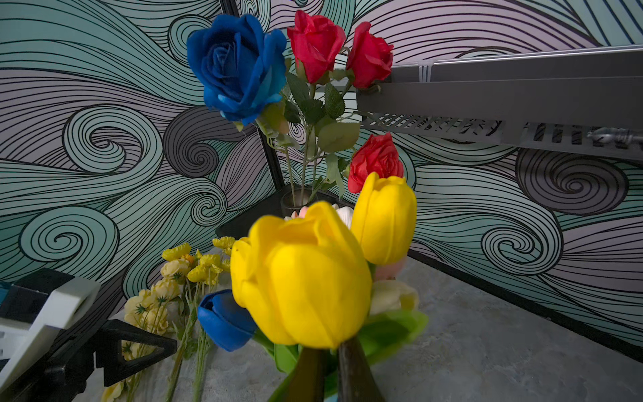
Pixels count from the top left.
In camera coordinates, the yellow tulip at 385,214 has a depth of 10.7 cm.
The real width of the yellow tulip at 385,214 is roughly 3.0 cm.
